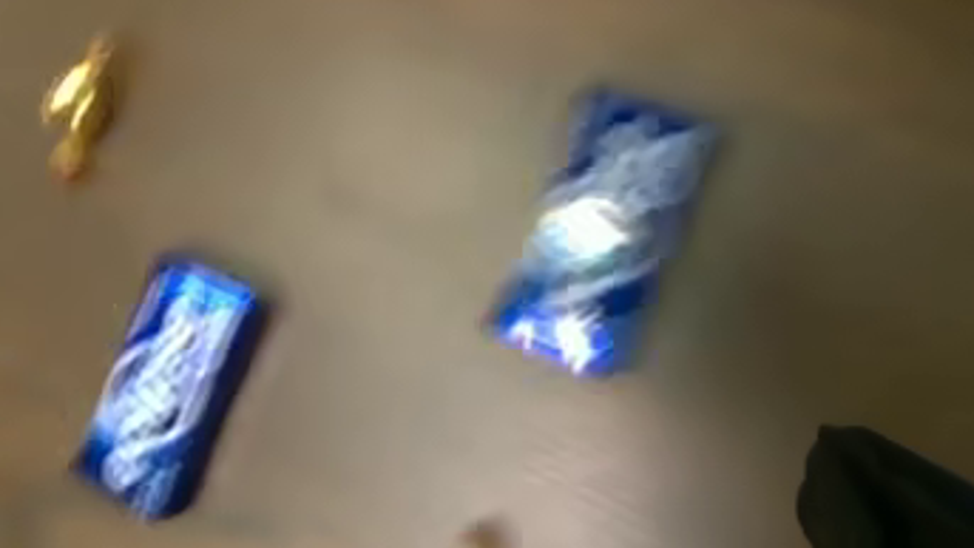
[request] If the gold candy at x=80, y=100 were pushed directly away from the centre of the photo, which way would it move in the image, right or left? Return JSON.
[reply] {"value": "left"}
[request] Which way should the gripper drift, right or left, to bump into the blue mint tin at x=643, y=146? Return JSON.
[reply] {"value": "right"}
